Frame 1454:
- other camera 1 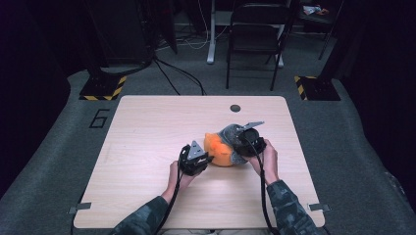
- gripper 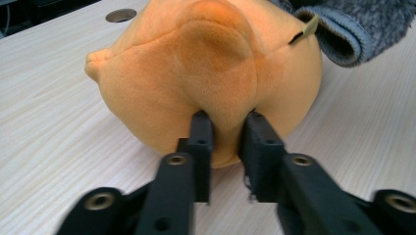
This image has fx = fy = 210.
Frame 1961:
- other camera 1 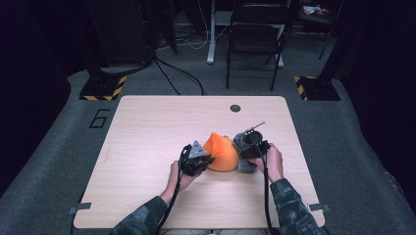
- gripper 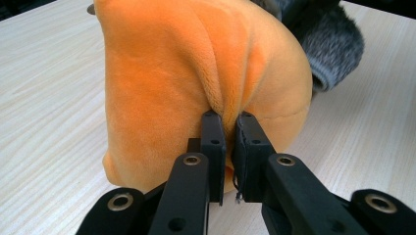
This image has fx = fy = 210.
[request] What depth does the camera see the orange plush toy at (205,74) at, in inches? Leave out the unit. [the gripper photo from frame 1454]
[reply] 3.3
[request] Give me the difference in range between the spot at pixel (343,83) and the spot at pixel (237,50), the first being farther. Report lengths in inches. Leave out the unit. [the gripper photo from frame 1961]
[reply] 4.6
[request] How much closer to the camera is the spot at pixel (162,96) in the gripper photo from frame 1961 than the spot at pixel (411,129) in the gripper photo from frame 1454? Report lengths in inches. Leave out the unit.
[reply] 3.2
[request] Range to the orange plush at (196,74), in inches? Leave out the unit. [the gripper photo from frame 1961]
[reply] 3.8
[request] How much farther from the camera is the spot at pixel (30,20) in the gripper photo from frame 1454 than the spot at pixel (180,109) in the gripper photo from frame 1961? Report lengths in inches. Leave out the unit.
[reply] 37.9
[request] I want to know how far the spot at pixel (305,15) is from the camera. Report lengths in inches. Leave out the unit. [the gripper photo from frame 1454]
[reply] 4.8
